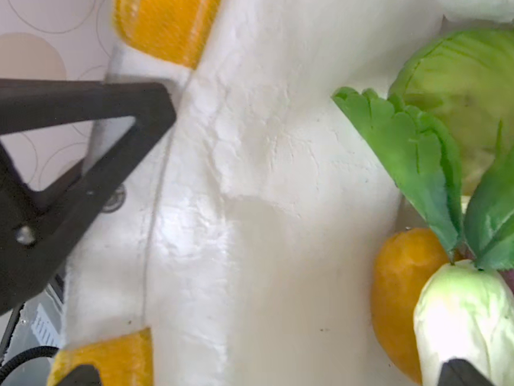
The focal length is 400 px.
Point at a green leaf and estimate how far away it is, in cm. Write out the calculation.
Pixel: (432, 187)
Opposite edges: (390, 174), (447, 131)
Size in pixels = √((447 - 390)² + (174 - 131)²) = 71 px
True size ≈ 3.2 cm
Distance from the camera = focal length × true size / size in pixels = 400 × 3.2 / 71 = 18.0 cm
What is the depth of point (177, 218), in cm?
16.5
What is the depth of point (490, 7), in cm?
20.4
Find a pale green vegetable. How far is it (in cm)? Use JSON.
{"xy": [468, 323], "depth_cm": 17.6}
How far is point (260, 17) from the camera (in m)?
0.16
